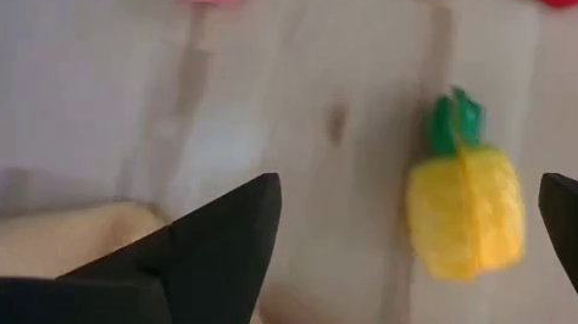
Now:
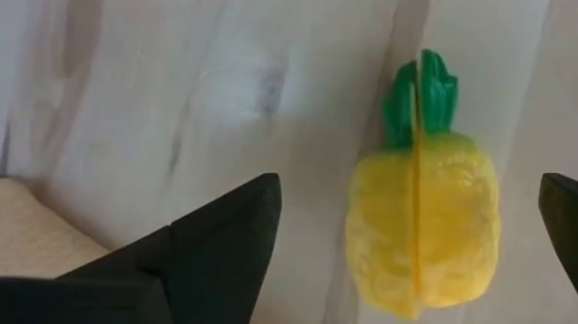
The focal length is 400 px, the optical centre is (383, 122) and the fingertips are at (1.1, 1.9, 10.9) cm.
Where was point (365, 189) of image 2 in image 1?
[425, 184]
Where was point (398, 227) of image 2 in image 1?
[456, 207]
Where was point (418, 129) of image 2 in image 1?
[460, 140]
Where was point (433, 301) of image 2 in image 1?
[484, 263]
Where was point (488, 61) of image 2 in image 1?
[495, 93]
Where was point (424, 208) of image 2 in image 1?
[474, 194]
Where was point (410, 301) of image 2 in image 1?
[467, 263]
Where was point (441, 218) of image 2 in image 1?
[487, 200]
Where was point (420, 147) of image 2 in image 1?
[463, 152]
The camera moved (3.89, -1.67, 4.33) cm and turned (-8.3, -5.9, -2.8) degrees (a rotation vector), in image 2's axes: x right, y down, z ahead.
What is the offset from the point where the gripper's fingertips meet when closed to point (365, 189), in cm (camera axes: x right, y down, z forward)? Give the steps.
In image 1: (425, 184)
Lens distortion: small
With the camera's turn undone = (425, 184) rotated by (8.3, 5.9, 2.8) degrees = (465, 129)
Parallax in x = 465 - 365 = 100 px
Pixels from centre = 465 - 383 = 82 px
Depth = (focal length · move right - pixels from centre · move ahead) / parallax = (400 · 3.89 - 82 · 4.33) / 100 = (1556 - 355.06) / 100 = 1200.94 / 100 = 12.0 cm
Right of the camera = (x - centre x) · depth / focal length = (365 - 383) · 12.0 / 400 = -0.5 cm
Down from the camera = (y - centre y) · depth / focal length = (189 - 122) · 12.0 / 400 = 2.0 cm
Offset = (right, down, depth) - fingertips = (-0.5, 2.0, 12.0) - (1.1, 1.9, 10.9) = (-1.6, 0.1, 1.1) cm
Would closing now pinch that exact spot? maybe
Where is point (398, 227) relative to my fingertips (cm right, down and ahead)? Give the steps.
In image 1: (456, 207)
Lens distortion: small
With the camera's turn undone = (456, 207) rotated by (8.3, 5.9, 2.8) degrees = (495, 154)
Parallax in x = 495 - 398 = 97 px
Pixels from centre = 495 - 383 = 112 px
Depth = (focal length · move right - pixels from centre · move ahead) / parallax = (400 · 3.89 - 112 · 4.33) / 97 = (1556 - 484.96) / 97 = 1071.04 / 97 = 11.0 cm
Right of the camera = (x - centre x) · depth / focal length = (398 - 383) · 11.0 / 400 = 0.4 cm
Down from the camera = (y - centre y) · depth / focal length = (227 - 122) · 11.0 / 400 = 2.9 cm
Offset = (right, down, depth) - fingertips = (0.4, 2.9, 11.0) - (1.1, 1.9, 10.9) = (-0.7, 1.0, 0.1) cm
Would closing now pinch that exact spot? maybe
